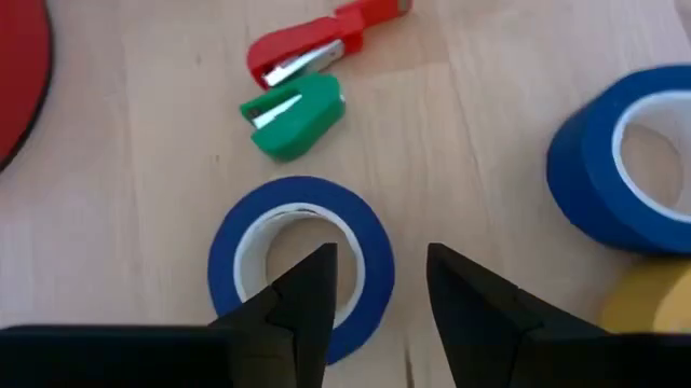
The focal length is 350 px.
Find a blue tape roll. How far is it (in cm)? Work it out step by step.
Location: (606, 205)
Endpoints: (619, 81), (619, 247)
Size in the image = 247 - 81 = 166 px
Real size ~ 5.9 cm
Distance = focal length * real size / size in the image = 350 * 5.9 / 166 = 12.4 cm
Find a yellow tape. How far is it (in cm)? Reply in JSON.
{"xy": [649, 302], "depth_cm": 11.2}
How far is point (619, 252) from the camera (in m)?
0.13
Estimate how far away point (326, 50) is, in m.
0.14
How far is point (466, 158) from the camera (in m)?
0.14
